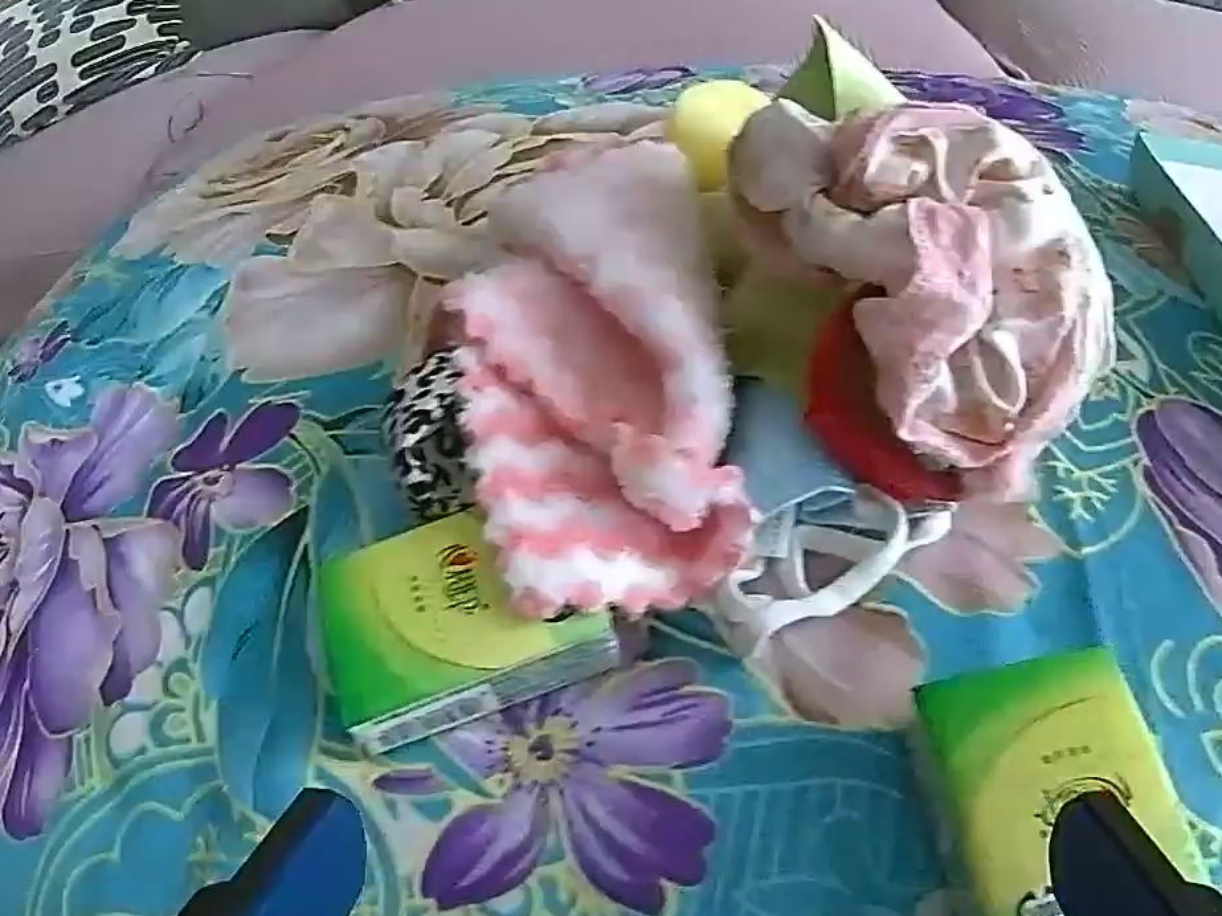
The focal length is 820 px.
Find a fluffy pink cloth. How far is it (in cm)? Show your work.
Location: (599, 397)
Opposite edges: (463, 409), (725, 363)
Size in pixels = √((725 − 463)² + (409 − 363)²) = 266 px
Real size ≈ 6.4 cm
Depth = focal length × real size / size in pixels = 820 × 6.4 / 266 = 19.7 cm
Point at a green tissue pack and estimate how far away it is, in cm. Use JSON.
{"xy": [429, 649], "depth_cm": 16.9}
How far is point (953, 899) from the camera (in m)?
0.141
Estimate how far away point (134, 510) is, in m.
0.232
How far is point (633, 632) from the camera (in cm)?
19.2
